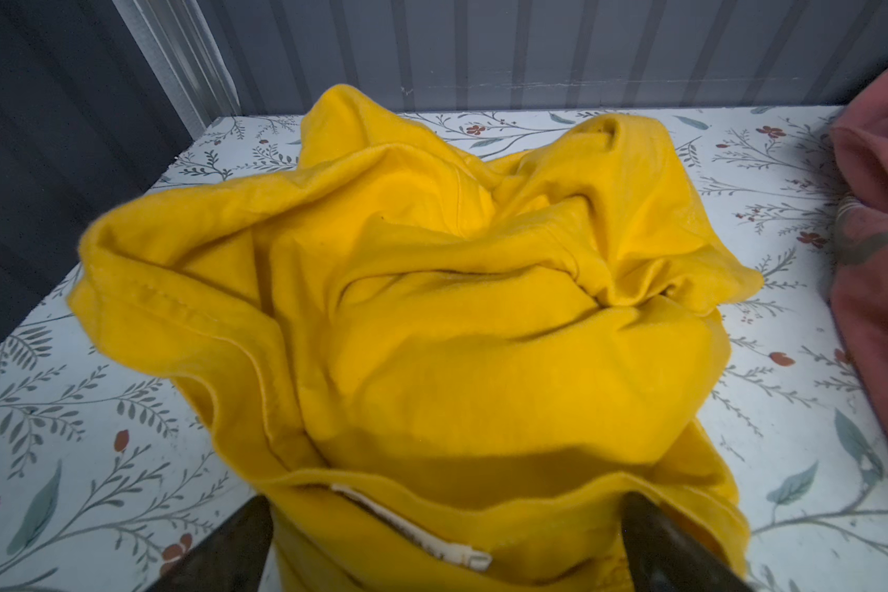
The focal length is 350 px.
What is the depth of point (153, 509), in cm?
14.2
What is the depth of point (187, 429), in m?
0.16
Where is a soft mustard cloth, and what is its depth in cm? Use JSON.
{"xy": [429, 328], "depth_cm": 12.9}
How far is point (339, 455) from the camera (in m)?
0.11
